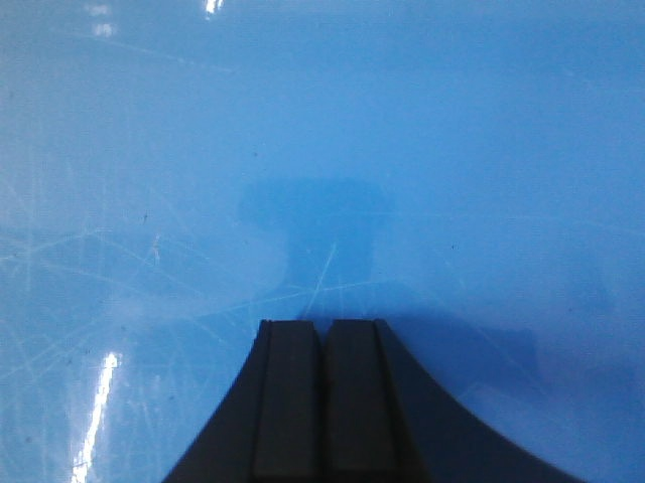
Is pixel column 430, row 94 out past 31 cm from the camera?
no

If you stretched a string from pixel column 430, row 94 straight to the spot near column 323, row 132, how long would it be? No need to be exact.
distance from pixel column 430, row 94 to the spot near column 323, row 132 is roughly 3 cm

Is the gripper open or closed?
The gripper looks closed, or very nearly so.

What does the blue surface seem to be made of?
It looks like smooth, glossy plastic or painted material.

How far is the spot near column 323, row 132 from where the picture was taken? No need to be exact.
The spot near column 323, row 132 lies at roughly 13 cm from the camera.

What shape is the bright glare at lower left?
A thin, slanted streak

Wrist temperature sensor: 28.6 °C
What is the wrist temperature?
The wrist temperature is 28.6 °C.

